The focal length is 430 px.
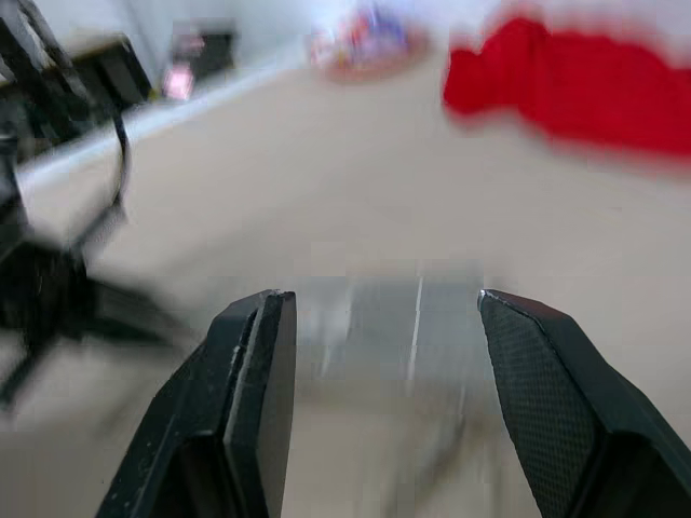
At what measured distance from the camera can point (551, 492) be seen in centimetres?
7.0

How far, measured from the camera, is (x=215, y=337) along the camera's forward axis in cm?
7.2

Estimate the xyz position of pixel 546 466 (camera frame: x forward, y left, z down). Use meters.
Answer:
(0.071, -0.035, 0.035)

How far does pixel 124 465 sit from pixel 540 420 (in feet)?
0.216

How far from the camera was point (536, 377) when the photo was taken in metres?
0.074

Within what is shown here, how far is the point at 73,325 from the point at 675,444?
0.211 metres

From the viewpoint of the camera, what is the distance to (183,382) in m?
0.064

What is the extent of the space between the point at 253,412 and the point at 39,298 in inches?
6.63

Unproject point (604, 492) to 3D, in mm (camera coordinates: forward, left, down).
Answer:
(60, -38, 34)

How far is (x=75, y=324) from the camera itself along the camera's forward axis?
188mm

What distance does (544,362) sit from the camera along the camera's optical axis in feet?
0.234

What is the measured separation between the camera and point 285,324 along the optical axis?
0.082m

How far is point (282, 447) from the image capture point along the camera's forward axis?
7.0 cm

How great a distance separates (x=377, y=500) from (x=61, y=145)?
0.925 metres

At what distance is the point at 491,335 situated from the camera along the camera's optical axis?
99mm

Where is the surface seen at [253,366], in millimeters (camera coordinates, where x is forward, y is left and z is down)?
(66, 13, 17)

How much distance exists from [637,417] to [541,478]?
0.022m
